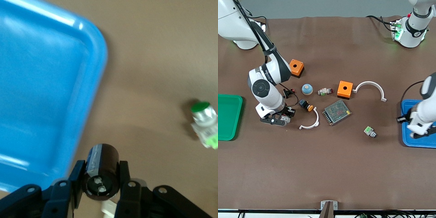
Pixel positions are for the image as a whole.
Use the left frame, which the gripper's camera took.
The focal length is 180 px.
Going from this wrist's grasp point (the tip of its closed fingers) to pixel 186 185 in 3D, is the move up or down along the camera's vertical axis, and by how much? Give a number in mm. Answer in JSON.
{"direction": "down", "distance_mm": 66}

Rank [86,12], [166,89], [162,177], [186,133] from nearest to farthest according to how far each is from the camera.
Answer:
[86,12]
[166,89]
[186,133]
[162,177]

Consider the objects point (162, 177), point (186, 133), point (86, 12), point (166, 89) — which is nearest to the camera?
point (86, 12)

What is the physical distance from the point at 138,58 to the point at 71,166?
0.193 m

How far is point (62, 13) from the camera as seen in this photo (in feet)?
0.628

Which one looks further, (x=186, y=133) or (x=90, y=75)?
(x=186, y=133)

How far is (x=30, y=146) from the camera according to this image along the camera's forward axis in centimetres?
26.9

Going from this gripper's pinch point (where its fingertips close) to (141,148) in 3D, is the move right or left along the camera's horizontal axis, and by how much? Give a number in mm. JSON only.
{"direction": "right", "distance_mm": 57}

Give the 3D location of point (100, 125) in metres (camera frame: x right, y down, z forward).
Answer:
(-0.013, 0.024, 0.258)

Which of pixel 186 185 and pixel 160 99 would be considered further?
pixel 186 185

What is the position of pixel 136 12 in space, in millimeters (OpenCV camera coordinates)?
(33, -116, 210)

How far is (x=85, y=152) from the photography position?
0.897 ft

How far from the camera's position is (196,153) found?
272 millimetres

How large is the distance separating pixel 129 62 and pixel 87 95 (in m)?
0.070

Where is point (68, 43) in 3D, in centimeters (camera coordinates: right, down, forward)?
(-5.0, -8.2, 22.0)

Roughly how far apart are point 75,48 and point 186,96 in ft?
0.534

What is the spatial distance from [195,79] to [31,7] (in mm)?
218

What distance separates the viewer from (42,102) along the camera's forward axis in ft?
0.808

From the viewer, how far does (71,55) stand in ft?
0.738

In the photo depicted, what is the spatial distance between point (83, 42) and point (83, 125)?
0.371 ft

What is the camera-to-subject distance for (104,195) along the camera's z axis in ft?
0.449

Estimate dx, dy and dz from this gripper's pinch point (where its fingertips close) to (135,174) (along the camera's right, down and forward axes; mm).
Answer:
(50, 44, 122)

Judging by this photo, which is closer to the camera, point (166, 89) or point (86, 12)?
point (86, 12)

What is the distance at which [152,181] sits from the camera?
0.291 meters

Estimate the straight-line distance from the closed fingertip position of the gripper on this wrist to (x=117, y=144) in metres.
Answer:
0.107

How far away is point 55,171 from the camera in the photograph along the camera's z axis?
0.270m

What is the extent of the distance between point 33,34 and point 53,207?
0.203 meters
